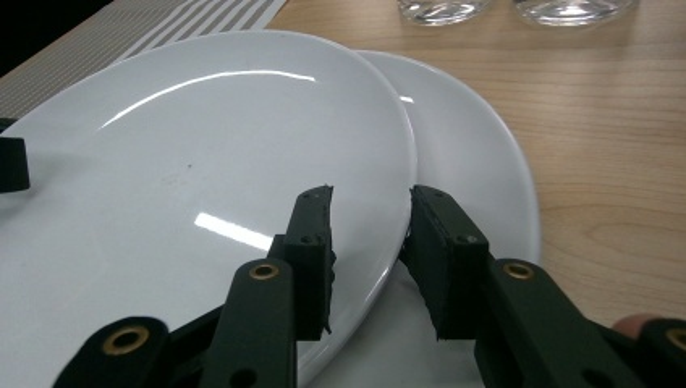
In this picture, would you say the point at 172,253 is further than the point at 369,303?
Yes

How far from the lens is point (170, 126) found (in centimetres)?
18.6

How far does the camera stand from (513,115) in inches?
6.31

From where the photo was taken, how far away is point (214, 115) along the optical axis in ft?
0.598

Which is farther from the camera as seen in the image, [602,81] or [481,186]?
[602,81]

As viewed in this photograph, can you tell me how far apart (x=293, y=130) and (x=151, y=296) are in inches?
3.49

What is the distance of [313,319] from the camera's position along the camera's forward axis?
0.232 ft

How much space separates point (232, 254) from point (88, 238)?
0.077 metres

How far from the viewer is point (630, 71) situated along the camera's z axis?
6.24 inches

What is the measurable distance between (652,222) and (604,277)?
28 mm

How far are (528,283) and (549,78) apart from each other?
14.5 cm

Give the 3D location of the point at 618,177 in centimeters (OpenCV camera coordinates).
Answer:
(10.2, -0.6, 12.8)

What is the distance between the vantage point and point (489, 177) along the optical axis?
3.97 inches

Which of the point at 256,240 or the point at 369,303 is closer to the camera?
the point at 369,303

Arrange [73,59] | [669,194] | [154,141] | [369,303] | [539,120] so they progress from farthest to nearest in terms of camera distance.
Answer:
[73,59]
[154,141]
[539,120]
[669,194]
[369,303]

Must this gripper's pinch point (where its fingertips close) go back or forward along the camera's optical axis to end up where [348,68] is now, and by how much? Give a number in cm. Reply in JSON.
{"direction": "forward", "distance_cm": 4.9}

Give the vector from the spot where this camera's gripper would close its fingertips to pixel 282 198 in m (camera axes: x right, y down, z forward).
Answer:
(-0.031, -0.005, 0.021)

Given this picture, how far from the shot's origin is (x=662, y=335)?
2.12 inches

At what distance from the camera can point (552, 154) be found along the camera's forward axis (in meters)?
0.142

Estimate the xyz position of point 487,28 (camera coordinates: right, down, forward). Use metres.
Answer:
(0.087, -0.099, 0.209)

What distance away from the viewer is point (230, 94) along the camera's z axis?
0.612ft

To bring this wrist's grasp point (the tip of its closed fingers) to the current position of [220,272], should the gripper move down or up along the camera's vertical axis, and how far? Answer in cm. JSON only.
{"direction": "down", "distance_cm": 1.9}

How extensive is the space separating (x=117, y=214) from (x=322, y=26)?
0.636 ft

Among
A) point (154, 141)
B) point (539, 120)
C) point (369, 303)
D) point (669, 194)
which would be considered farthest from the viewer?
point (154, 141)

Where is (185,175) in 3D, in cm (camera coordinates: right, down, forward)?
(-7.3, -0.9, 16.4)

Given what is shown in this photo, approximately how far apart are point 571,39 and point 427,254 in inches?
6.85

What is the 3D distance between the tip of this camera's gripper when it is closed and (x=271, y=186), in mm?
48
